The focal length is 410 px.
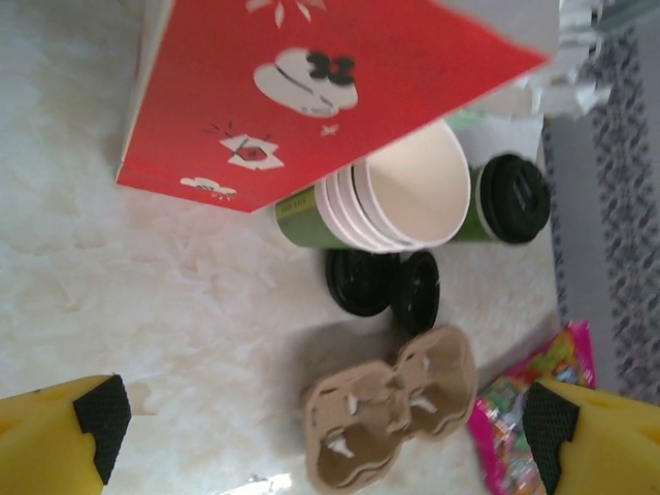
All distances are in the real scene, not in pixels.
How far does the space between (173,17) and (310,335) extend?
29.7 cm

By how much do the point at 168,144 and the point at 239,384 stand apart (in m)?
0.21

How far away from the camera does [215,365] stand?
327mm

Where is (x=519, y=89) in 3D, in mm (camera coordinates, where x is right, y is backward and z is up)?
(134, -275, 111)

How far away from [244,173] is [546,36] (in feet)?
0.56

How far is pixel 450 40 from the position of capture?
122 millimetres

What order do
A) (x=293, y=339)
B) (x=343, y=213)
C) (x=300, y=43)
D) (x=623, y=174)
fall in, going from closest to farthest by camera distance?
(x=300, y=43), (x=343, y=213), (x=293, y=339), (x=623, y=174)

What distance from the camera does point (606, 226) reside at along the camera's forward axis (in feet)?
2.04

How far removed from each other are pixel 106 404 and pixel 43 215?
0.24 metres

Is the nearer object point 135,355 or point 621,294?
point 135,355

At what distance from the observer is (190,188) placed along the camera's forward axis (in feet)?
0.95

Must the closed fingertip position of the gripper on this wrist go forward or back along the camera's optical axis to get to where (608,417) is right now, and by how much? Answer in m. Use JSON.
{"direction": "back", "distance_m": 0.021}

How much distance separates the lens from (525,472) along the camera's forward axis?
0.46 m

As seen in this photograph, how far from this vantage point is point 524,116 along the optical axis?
27.3cm

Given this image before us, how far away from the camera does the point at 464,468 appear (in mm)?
467

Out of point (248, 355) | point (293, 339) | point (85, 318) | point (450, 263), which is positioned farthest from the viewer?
point (450, 263)

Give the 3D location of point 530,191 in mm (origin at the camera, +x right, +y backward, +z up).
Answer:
(193, -374, 55)

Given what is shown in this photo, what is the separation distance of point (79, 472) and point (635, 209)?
728mm

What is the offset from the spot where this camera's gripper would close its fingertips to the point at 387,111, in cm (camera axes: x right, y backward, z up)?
(2.6, -7.5, 9.2)

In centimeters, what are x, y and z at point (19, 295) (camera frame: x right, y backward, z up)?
(-19.9, -26.3, -2.9)

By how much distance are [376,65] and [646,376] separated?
2.216 feet

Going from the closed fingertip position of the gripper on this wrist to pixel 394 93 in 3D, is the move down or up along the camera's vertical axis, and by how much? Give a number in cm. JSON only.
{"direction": "up", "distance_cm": 9.4}

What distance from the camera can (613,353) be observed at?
0.61 metres

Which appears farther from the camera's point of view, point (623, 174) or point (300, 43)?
point (623, 174)

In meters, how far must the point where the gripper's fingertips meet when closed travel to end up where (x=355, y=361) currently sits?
0.32

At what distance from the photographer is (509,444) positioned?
1.488ft

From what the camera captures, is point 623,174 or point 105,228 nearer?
point 105,228
